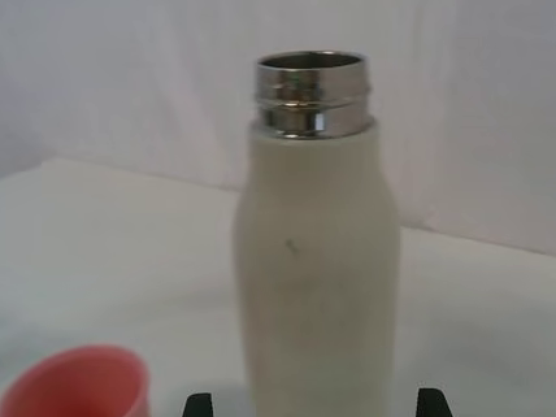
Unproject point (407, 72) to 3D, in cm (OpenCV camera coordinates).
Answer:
(12.0, -12.6, 48.0)

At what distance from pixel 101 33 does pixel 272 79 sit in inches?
22.10

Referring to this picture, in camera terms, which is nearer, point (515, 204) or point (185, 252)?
point (515, 204)

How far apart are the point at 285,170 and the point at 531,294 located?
0.34 m

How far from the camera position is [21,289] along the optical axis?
1.616 ft

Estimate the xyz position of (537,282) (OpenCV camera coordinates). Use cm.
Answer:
(23.5, 6.7, 45.2)

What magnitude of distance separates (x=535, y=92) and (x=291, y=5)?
0.801ft

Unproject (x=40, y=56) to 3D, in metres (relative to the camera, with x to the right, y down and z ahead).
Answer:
(-0.335, -0.214, 0.747)

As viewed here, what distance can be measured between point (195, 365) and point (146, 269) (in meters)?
0.16

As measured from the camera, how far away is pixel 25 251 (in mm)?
566

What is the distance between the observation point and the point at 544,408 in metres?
0.32

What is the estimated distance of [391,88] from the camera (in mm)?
495

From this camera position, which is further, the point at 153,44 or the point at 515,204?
the point at 153,44

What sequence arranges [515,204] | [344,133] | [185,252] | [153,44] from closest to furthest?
[344,133]
[515,204]
[185,252]
[153,44]

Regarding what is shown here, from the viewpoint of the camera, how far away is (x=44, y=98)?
782mm

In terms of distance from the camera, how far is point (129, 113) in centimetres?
70.1

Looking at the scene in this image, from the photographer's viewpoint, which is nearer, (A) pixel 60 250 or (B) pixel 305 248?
(B) pixel 305 248

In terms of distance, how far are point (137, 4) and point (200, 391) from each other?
1.529 feet

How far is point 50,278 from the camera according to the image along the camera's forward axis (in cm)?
50.8

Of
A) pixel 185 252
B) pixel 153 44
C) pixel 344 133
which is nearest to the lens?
pixel 344 133

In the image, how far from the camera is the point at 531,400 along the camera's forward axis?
32.5 centimetres

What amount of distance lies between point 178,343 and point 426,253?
0.854ft

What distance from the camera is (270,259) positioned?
195mm
